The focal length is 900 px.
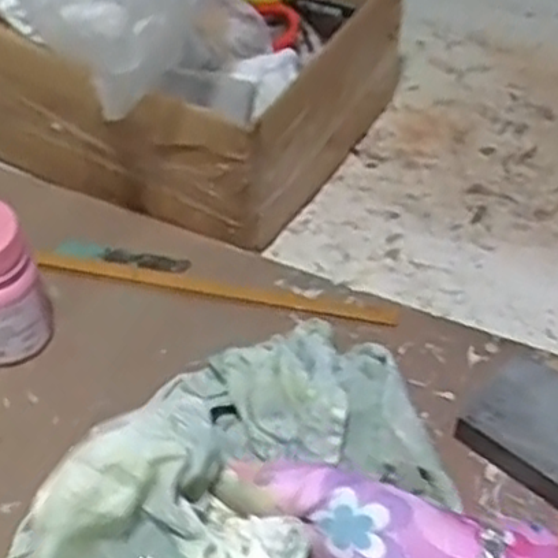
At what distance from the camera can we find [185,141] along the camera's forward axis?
0.629 metres

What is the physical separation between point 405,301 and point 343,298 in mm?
47

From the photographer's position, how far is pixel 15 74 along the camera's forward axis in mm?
685

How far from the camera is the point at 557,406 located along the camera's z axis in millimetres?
526

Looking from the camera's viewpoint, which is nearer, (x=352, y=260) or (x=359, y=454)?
(x=359, y=454)

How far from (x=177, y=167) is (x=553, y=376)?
0.298 metres

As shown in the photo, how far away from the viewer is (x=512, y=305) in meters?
0.649

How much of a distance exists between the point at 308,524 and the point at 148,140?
1.177ft

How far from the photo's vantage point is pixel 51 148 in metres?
0.711

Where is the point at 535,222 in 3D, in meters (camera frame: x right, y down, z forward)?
(0.199, -0.044, 0.698)

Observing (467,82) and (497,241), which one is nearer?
(497,241)

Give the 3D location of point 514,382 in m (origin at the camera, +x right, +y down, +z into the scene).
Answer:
(0.147, 0.064, 0.555)

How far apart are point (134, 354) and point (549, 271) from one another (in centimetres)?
30.9

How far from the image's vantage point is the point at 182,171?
0.652 meters

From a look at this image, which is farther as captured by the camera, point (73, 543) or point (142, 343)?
point (142, 343)

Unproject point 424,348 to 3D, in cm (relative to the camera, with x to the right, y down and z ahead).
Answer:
(9.8, 4.7, 60.1)

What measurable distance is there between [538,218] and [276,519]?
1.361 feet

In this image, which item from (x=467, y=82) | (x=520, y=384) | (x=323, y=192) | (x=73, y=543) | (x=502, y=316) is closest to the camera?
(x=73, y=543)

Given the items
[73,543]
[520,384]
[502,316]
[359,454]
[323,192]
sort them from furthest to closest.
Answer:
[323,192] → [502,316] → [520,384] → [359,454] → [73,543]

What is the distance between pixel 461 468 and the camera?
541 mm

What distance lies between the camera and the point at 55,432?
1.828ft

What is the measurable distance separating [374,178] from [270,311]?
190 mm

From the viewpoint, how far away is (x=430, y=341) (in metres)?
0.605
